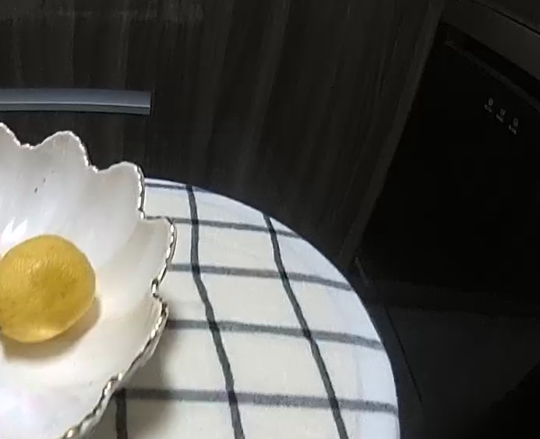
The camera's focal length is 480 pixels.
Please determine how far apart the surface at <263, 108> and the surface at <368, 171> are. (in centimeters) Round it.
~23 cm
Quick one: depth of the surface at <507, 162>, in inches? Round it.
~21 in
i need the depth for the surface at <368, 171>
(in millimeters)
~862 mm
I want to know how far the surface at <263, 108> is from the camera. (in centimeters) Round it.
~76 cm
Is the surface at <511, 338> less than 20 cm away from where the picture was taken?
nope
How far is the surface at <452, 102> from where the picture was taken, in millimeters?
~645 mm
